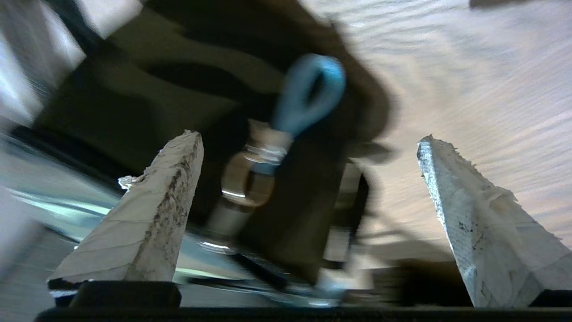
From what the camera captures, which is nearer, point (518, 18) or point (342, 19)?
point (518, 18)

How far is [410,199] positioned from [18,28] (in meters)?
0.458

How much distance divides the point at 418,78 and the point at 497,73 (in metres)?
0.049

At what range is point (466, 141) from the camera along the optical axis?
0.800ft

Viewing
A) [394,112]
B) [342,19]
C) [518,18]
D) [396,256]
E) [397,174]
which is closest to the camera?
[518,18]

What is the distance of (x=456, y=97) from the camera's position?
216mm

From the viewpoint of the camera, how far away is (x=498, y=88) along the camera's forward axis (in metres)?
0.199

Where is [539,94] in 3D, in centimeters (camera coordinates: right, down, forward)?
(17.0, -4.5, 19.2)

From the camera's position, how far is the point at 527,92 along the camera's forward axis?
19.4 centimetres

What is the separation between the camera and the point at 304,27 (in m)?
0.219

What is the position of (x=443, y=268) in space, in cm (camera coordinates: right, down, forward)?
(24.4, 16.7, 44.5)

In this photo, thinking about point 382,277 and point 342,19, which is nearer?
point 342,19

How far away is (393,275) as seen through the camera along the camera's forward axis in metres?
0.539

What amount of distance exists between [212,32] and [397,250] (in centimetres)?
40.6

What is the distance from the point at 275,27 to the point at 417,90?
120mm

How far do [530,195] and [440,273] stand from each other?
0.245 metres

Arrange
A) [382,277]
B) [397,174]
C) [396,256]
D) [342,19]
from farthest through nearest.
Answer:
[382,277] → [396,256] → [397,174] → [342,19]

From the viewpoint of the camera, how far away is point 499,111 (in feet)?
0.695

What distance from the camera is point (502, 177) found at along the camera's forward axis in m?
0.260

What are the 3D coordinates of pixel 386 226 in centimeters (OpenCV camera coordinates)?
(14.0, 9.1, 40.3)

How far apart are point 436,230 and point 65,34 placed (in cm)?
49.1

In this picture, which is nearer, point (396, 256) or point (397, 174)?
point (397, 174)

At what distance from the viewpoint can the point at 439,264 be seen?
43.9 centimetres
